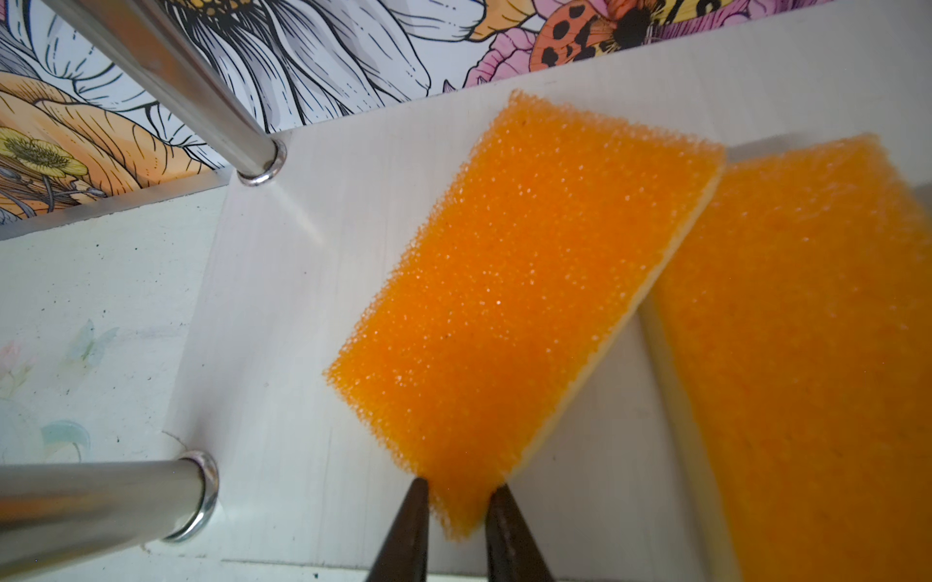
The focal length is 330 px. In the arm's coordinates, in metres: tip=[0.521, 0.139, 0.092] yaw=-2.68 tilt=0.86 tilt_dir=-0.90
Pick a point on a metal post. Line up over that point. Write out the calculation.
Metal post: at (131, 29)
Going straight down, the gripper lands at: (459, 490)
Gap right in the picture ≈ -0.114 m
Gap up in the picture ≈ 0.145 m
Picture right, in the arm's axes = (cos(yaw), sin(yaw)) = (cos(-2.68), sin(-2.68)) = (-0.895, -0.445)
Picture up, in the arm's axes = (-sin(yaw), cos(yaw)) = (0.445, -0.895)
Move = gap right · picture right + gap up · picture up = -0.114 · (-0.895, -0.445) + 0.145 · (0.445, -0.895) = (0.167, -0.079) m
Goal = tip + move = (0.521, 0.139) + (0.167, -0.079) = (0.688, 0.060) m
Distance to move = √(0.167² + (-0.079)²) = 0.185 m
Lined up before moving (within 0.02 m)? 0.185 ≥ 0.02, so no
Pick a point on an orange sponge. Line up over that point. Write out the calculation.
Orange sponge: at (539, 253)
Going straight down, the gripper lands at: (459, 490)
Gap right in the picture ≈ 0.026 m
Gap up in the picture ≈ 0.062 m
Picture right, in the arm's axes = (cos(yaw), sin(yaw)) = (cos(-2.68), sin(-2.68)) = (-0.895, -0.445)
Picture up, in the arm's axes = (-sin(yaw), cos(yaw)) = (0.445, -0.895)
Move = gap right · picture right + gap up · picture up = 0.026 · (-0.895, -0.445) + 0.062 · (0.445, -0.895) = (0.004, -0.067) m
Goal = tip + move = (0.521, 0.139) + (0.004, -0.067) = (0.525, 0.072) m
Distance to move = √(0.004² + (-0.067)²) = 0.067 m
Lined up before moving (within 0.02 m)? 0.067 ≥ 0.02, so no
